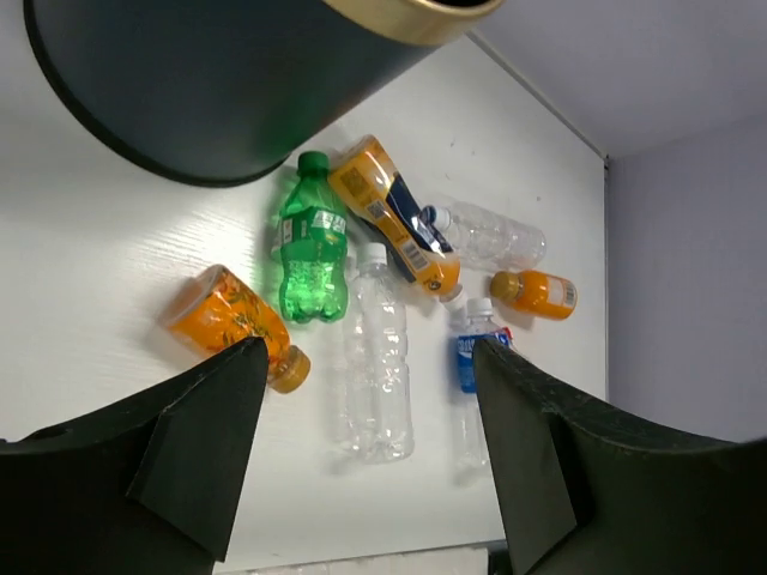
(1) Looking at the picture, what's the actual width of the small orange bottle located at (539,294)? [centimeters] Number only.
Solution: 5.7
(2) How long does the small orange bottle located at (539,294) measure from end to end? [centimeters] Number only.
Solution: 12.3
